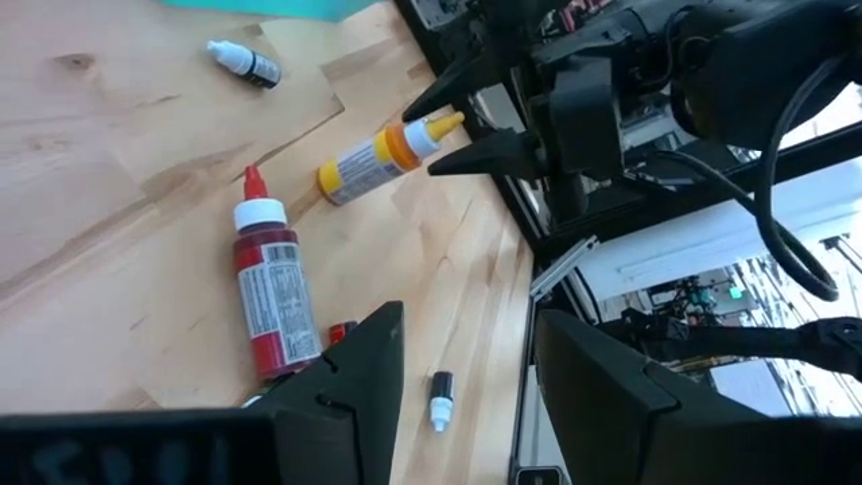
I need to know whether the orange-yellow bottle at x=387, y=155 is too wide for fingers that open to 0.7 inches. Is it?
yes
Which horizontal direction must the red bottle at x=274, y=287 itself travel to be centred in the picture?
right
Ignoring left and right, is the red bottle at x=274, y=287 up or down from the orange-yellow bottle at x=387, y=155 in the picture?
down
